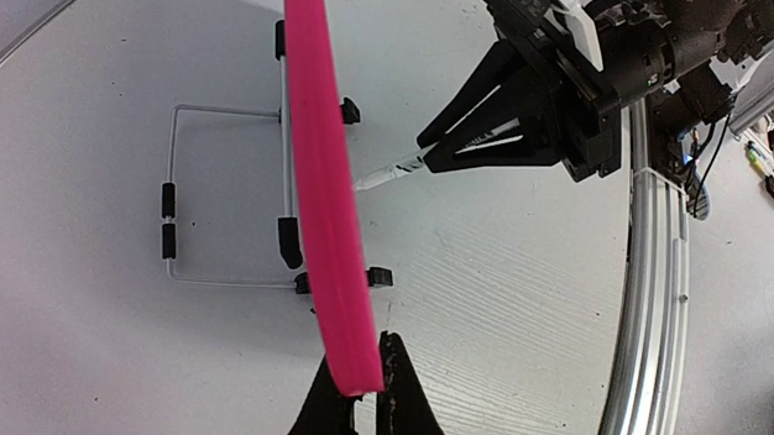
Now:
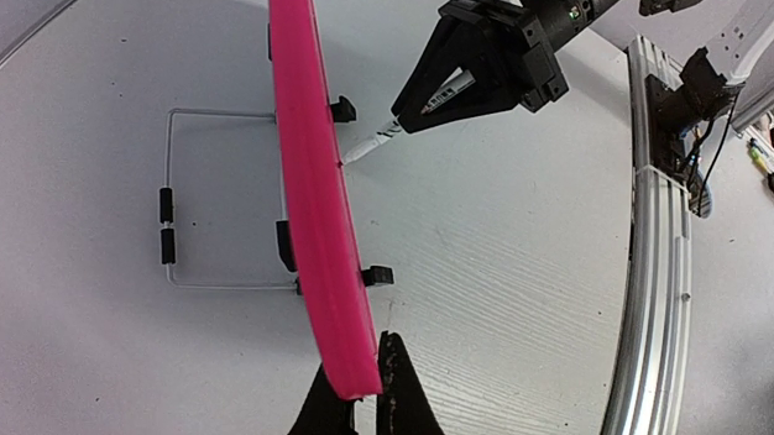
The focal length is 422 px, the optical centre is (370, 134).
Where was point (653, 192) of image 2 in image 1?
[651, 194]
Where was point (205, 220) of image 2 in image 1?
[205, 220]
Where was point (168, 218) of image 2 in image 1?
[170, 213]
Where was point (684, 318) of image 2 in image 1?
[681, 319]
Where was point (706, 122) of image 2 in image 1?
[707, 127]
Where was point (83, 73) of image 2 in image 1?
[83, 72]
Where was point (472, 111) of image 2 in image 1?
moved
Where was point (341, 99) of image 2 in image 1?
[346, 100]
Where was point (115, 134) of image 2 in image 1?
[115, 133]
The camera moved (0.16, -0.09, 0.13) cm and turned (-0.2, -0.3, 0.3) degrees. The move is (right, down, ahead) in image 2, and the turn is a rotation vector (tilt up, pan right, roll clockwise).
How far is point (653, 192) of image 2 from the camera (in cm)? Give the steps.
Same point in image 1: (651, 194)
Lens distortion: too large to triangulate
Estimated depth ≈ 46.3 cm
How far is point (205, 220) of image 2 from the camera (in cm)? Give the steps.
Same point in image 1: (205, 220)
Lens distortion: too large to triangulate
Estimated depth ≈ 31.5 cm
